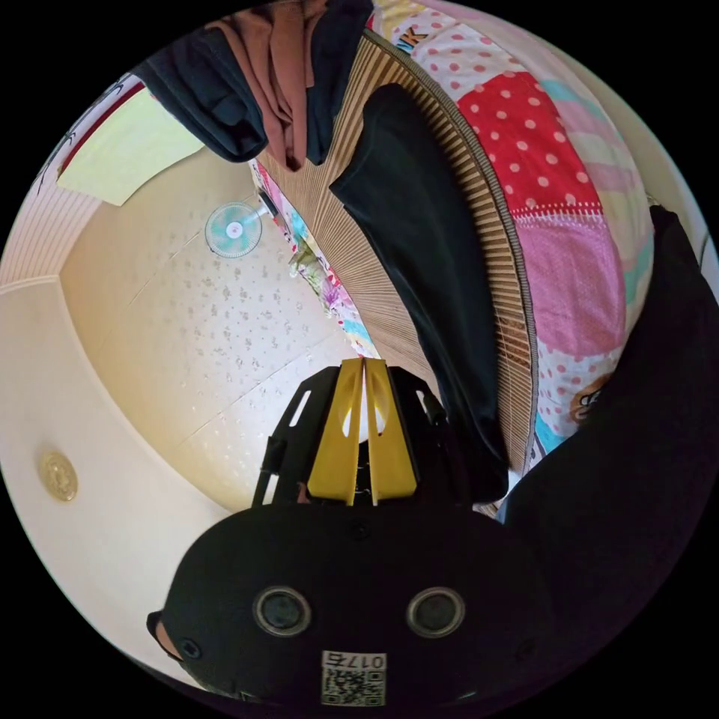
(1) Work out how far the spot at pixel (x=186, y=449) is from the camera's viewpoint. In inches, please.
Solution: 55.2
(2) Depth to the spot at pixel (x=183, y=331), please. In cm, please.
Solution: 115.0
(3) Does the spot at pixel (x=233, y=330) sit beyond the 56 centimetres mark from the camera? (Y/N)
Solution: Y
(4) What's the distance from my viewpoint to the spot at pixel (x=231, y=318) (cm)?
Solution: 123.0
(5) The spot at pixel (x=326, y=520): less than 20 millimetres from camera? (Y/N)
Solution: N
